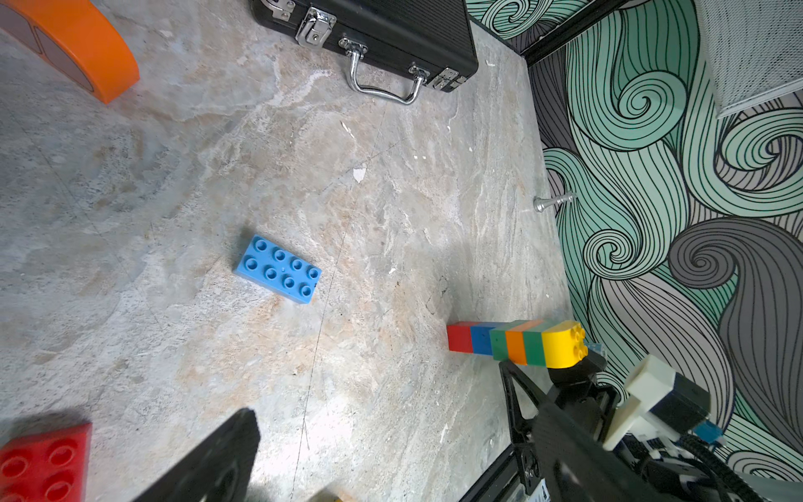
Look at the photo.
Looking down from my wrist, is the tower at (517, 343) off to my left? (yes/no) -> no
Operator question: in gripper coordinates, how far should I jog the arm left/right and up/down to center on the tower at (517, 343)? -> right 0.127 meters, down 0.123 meters
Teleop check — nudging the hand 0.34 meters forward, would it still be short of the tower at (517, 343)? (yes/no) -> no
